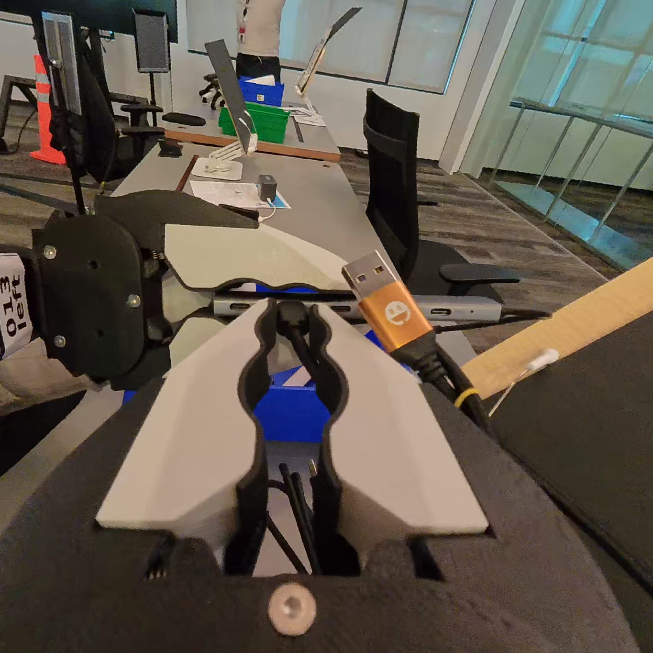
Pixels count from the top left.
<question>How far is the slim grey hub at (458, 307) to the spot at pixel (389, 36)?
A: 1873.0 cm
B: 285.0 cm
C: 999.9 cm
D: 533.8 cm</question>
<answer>D</answer>
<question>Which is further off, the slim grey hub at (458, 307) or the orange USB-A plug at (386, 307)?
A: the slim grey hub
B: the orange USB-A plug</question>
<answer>A</answer>
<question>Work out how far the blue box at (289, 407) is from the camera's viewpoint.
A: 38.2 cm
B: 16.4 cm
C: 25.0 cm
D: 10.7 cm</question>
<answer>A</answer>
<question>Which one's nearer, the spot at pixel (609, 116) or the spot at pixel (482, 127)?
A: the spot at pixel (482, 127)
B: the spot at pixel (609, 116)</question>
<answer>B</answer>
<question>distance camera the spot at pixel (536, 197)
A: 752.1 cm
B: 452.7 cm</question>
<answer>B</answer>
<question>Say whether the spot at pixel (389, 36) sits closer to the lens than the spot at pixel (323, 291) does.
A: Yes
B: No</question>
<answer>B</answer>
